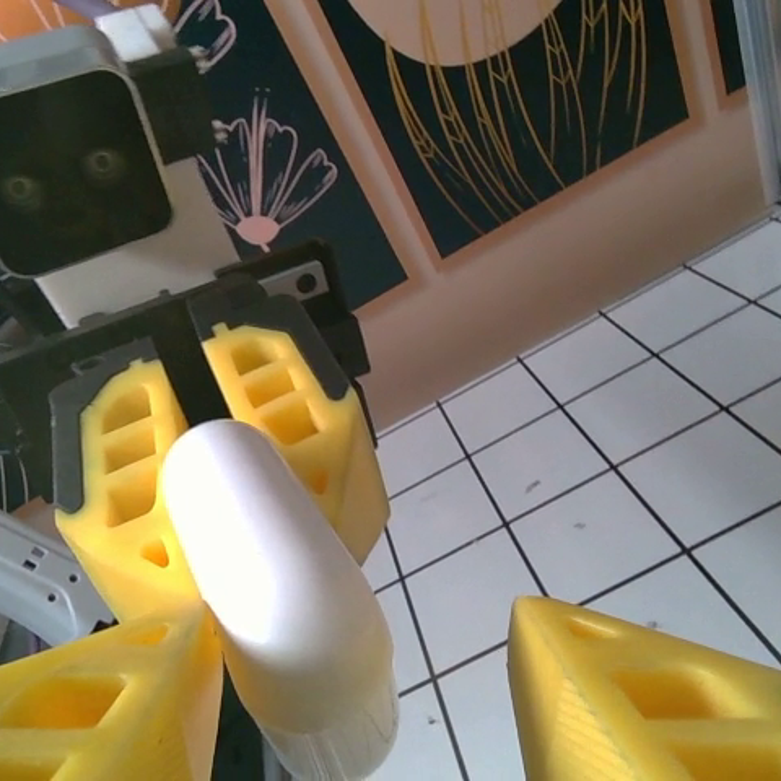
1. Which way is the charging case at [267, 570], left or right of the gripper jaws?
The charging case at [267, 570]? left.
